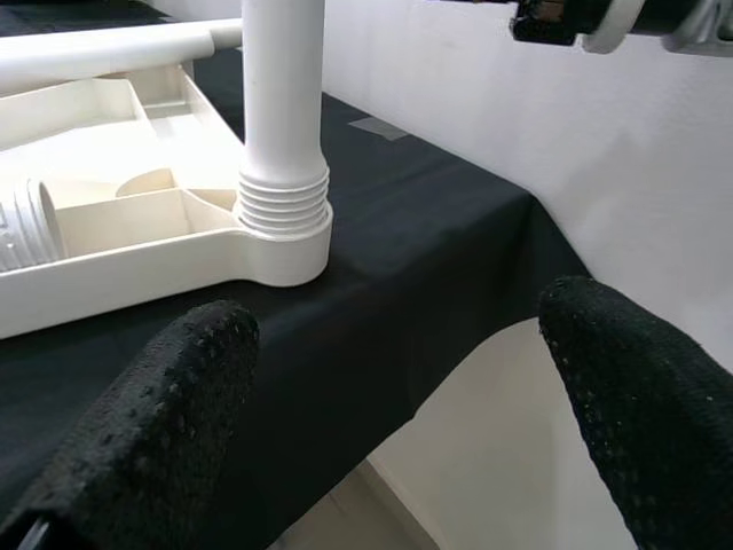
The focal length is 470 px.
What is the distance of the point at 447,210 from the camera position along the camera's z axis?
1.159ft

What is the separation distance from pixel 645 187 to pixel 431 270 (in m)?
0.168

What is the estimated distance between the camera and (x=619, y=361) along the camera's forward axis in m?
0.076

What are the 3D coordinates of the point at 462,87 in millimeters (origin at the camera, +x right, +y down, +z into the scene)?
(79, -164, 412)

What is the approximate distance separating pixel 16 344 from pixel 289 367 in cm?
12.3

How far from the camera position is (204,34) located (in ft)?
1.385

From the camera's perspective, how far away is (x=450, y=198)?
368 mm

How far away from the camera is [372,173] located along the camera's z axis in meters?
0.387

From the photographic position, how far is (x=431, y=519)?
0.786m

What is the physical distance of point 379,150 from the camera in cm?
42.6

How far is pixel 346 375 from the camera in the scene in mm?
267

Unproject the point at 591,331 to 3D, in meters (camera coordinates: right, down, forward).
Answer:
(0.039, 0.011, 0.084)

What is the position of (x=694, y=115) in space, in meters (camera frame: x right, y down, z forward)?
(0.204, -0.100, 0.294)

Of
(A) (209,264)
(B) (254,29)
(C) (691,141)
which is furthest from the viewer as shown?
(C) (691,141)

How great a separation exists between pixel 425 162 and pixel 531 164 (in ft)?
0.299

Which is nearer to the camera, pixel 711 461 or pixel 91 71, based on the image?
pixel 711 461

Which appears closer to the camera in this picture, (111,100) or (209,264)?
(209,264)

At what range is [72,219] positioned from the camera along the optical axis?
22.8cm

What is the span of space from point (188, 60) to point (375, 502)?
77.5 cm

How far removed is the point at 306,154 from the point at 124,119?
256 mm

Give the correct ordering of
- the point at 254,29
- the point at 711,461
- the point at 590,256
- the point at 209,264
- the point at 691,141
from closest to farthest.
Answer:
the point at 711,461
the point at 254,29
the point at 209,264
the point at 691,141
the point at 590,256

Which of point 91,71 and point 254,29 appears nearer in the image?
point 254,29

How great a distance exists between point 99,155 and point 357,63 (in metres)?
0.277
